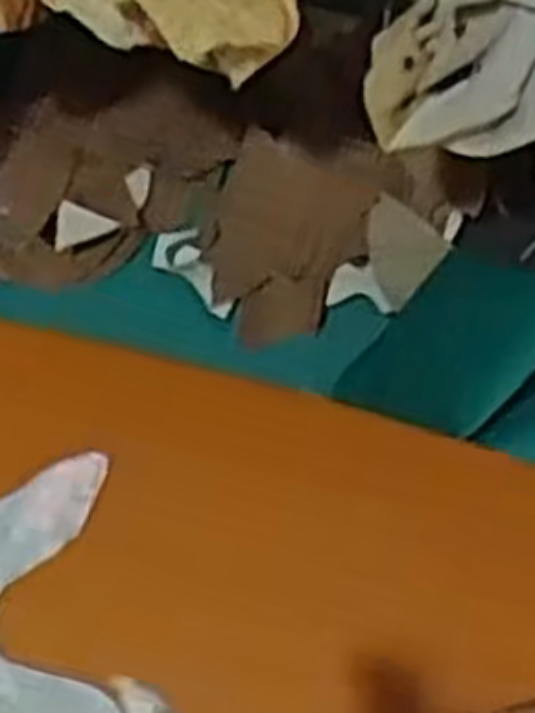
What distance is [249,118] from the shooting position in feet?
2.648

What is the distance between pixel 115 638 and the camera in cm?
58.2

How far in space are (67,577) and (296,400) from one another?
0.128 metres

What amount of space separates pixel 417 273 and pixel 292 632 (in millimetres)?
252

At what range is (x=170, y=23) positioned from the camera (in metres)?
0.550

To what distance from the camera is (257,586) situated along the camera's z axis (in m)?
0.596

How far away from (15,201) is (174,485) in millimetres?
245

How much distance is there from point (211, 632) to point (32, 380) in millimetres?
142

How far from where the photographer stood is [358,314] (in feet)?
2.520

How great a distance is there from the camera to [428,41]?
556mm

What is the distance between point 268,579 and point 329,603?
0.029m

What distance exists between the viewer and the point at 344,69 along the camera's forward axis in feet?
2.599

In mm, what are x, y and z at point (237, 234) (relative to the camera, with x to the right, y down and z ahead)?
(-17, -71, 796)

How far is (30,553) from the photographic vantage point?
1.956 ft

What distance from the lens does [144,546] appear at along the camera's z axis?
60.6 centimetres

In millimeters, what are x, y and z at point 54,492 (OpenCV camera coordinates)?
(-91, 59, 611)

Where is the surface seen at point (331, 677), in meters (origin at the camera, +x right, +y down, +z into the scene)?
(0.027, 0.133, 0.574)

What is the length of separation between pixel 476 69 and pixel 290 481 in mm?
200
